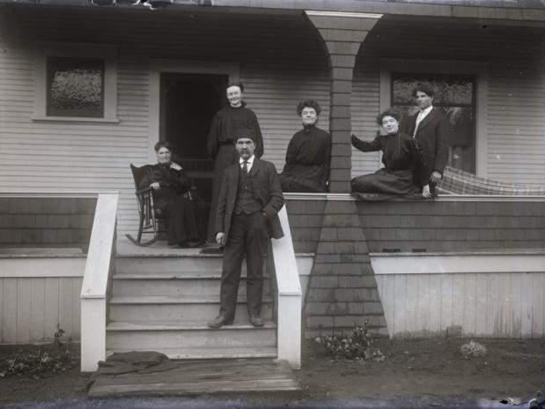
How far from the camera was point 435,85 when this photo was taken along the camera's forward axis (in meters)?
9.82

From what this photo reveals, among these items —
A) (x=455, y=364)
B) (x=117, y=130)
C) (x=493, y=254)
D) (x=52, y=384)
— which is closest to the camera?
(x=52, y=384)

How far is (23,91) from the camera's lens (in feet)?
29.4

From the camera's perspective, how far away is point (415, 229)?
7.65 m

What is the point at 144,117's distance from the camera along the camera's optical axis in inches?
362

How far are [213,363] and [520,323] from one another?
4265mm

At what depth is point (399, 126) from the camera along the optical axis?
768 cm

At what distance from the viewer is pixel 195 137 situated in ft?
32.4

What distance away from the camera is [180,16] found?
29.1 ft

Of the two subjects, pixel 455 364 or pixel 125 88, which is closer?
pixel 455 364

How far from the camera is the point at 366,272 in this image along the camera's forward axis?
7415 mm

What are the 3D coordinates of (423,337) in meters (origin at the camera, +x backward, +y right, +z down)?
(-7.57, 1.87, 1.65)

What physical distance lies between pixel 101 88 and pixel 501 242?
6.07m

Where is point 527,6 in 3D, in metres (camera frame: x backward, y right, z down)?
(-7.87, 3.27, -2.54)

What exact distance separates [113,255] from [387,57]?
213 inches

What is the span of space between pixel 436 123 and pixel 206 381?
167 inches

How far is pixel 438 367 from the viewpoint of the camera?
21.1ft

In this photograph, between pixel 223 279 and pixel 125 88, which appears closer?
pixel 223 279

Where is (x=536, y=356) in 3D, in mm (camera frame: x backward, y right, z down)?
(-7053, 3046, 1745)

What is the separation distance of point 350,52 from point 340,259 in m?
2.53

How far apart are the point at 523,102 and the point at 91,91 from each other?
22.4ft

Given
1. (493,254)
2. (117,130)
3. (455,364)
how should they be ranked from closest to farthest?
(455,364) → (493,254) → (117,130)

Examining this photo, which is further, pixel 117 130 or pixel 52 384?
pixel 117 130
